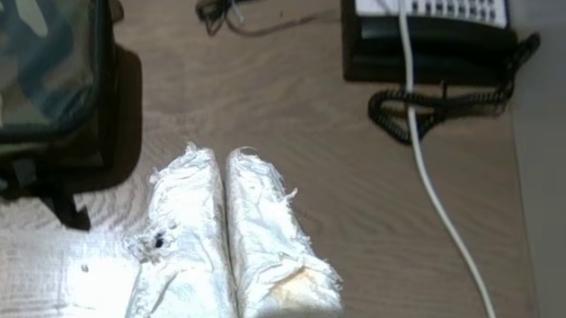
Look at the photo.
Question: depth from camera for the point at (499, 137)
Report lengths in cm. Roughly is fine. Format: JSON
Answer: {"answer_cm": 83}

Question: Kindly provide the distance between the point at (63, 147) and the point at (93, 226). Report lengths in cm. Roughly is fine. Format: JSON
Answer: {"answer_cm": 15}

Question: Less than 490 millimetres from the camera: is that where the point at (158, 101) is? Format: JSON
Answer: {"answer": false}

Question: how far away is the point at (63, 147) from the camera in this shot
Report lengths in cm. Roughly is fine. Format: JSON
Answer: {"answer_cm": 59}

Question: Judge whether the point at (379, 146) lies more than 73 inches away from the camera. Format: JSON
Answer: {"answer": false}

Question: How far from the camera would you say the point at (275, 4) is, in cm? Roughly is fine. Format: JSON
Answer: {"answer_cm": 85}

